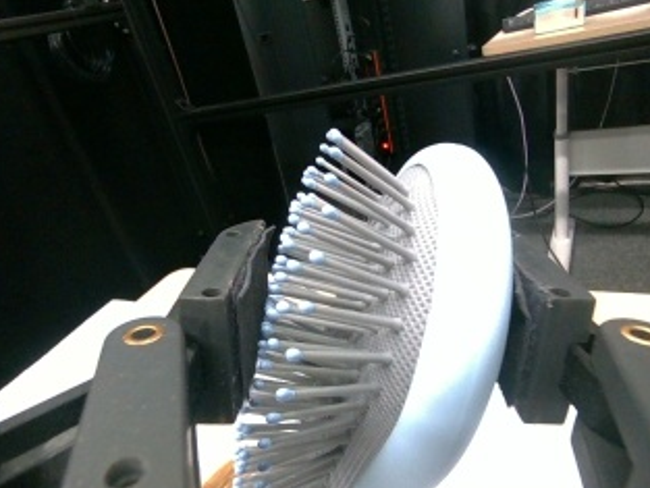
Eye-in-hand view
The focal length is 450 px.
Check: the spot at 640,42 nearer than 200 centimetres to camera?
yes
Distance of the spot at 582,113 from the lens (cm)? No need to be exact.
It's 149 centimetres away.
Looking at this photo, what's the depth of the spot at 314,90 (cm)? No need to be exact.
109 centimetres.
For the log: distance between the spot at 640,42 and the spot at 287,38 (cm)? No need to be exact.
approx 96 centimetres
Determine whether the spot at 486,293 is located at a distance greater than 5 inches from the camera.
no
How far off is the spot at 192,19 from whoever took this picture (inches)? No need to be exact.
Roughly 49 inches.
